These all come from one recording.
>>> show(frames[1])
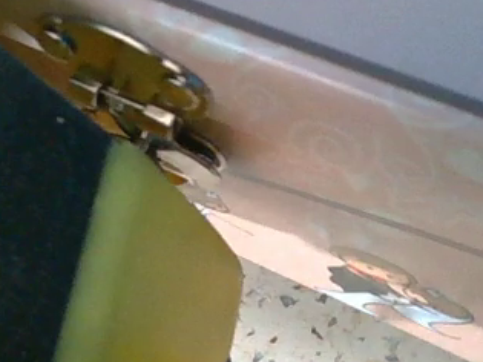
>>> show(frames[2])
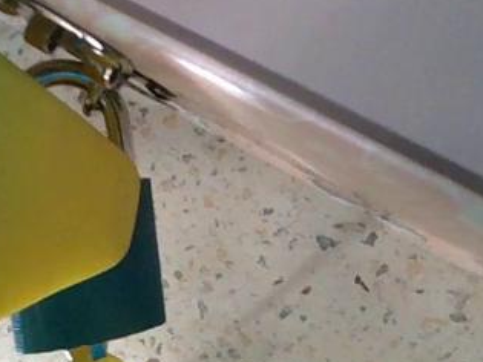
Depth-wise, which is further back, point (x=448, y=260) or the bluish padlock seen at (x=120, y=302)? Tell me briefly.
Looks like point (x=448, y=260).

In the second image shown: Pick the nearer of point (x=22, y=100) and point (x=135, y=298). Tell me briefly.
I'd say point (x=22, y=100).

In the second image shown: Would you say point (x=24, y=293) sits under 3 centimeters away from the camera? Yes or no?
No.

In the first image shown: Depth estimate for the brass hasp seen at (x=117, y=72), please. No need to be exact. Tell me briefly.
Roughly 7 centimeters from the viewpoint.

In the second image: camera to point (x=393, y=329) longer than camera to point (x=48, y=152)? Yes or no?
Yes.

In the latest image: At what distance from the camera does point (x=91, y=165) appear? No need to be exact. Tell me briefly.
Roughly 8 centimeters.

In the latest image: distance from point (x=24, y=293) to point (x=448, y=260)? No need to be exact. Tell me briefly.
Roughly 10 centimeters.

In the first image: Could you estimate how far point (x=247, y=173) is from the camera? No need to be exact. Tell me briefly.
Maybe 8 centimeters.

